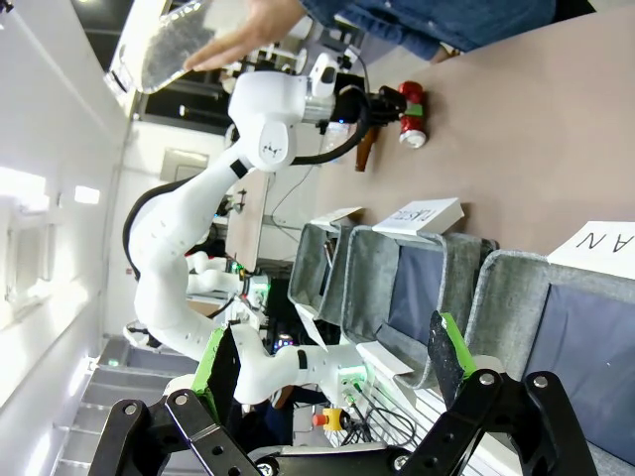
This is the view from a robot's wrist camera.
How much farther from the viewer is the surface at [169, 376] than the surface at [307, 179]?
7.1 feet
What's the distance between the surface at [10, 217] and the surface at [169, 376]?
11.1 feet
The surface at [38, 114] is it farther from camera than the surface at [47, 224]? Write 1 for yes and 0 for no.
0
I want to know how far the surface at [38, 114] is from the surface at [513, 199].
10.2 feet
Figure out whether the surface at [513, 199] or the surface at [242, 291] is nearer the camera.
the surface at [513, 199]
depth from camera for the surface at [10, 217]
6.4 feet
